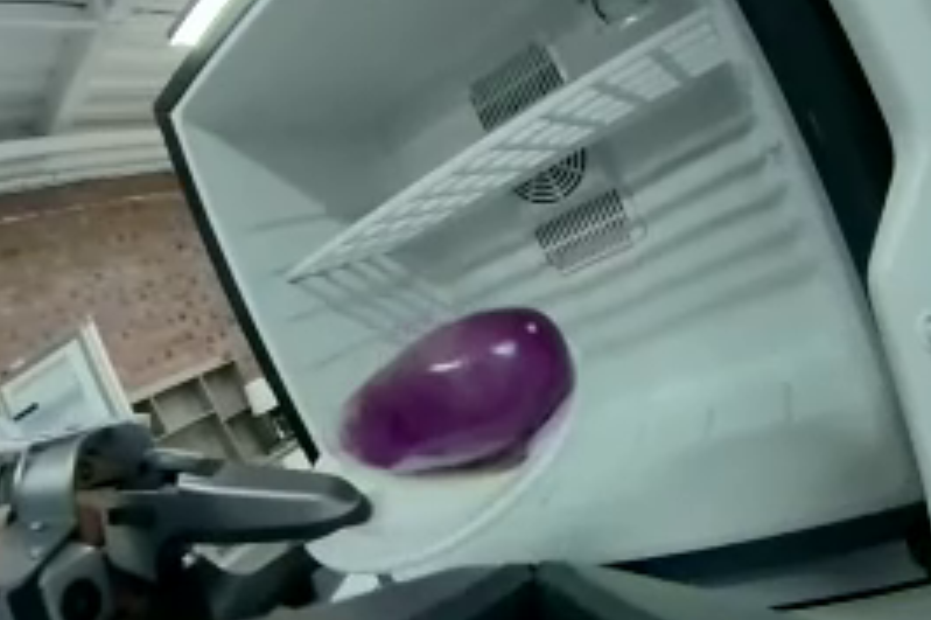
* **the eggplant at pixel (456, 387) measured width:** 5 cm
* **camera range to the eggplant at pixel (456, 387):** 18 cm
